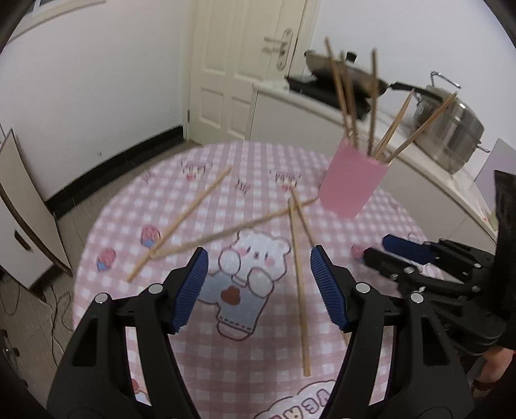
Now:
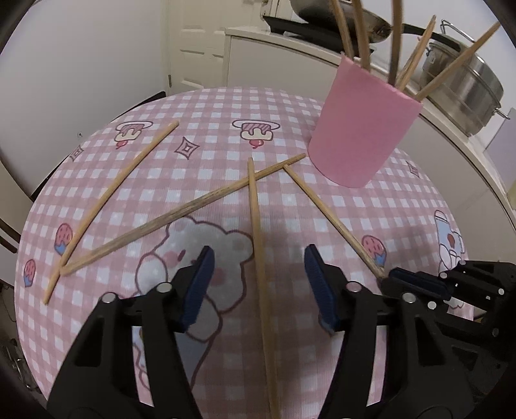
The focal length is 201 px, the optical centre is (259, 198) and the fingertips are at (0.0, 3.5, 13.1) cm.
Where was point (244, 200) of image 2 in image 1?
[283, 221]
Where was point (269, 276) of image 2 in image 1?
[299, 262]
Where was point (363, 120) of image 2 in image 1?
[352, 178]
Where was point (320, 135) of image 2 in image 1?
[327, 185]
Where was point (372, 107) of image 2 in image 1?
[357, 170]
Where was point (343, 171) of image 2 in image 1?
[341, 208]
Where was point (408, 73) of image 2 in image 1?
[384, 143]
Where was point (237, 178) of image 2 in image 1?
[277, 208]
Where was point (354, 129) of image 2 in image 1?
[347, 183]
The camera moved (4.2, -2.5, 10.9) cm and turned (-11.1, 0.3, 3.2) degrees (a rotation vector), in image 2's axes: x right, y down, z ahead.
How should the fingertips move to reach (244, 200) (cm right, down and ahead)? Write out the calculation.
Match in image 1: (283, 221)
Lens distortion: small
With the camera's turn undone = (283, 221) rotated by (11.1, -0.3, -3.2) degrees = (282, 181)
Disparity in x = 282 - 244 = 38 px
Pixels from centre = 282 - 259 = 23 px
Depth = (focal length * move right - pixels from centre * move ahead) / disparity = (201 * 4.2 - 23 * 10.9) / 38 = (844.2 - 250.7) / 38 = 593.5 / 38 = 15.6 cm
Right of the camera = (x - centre x) * depth / focal length = (244 - 259) * 15.6 / 201 = -1.2 cm
Down from the camera = (y - centre y) * depth / focal length = (200 - 198) * 15.6 / 201 = 0.2 cm
Offset = (right, down, depth) - fingertips = (-1.2, 0.2, 15.6) - (0.0, 3.5, 13.1) = (-1.2, -3.3, 2.5) cm
Is that point where the fingertips would close? no
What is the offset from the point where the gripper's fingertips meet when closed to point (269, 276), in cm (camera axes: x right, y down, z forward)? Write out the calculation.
Match in image 1: (299, 262)
Lens distortion: small
With the camera's turn undone = (299, 262) rotated by (11.1, -0.3, -3.2) degrees = (299, 219)
Disparity in y = 219 - 276 = -57 px
Pixels from centre = 219 - 198 = 21 px
Depth = (focal length * move down - pixels from centre * move ahead) / disparity = (201 * (-2.5) - 21 * 10.9) / (-57) = (-502.5 - 228.9) / (-57) = -731.4 / (-57) = 12.8 cm
Right of the camera ≈ 0.6 cm
Down from the camera ≈ 5.2 cm
Offset = (right, down, depth) - fingertips = (0.6, 5.2, 12.8) - (0.0, 3.5, 13.1) = (0.6, 1.7, -0.3) cm
Is that point where the fingertips would close? maybe
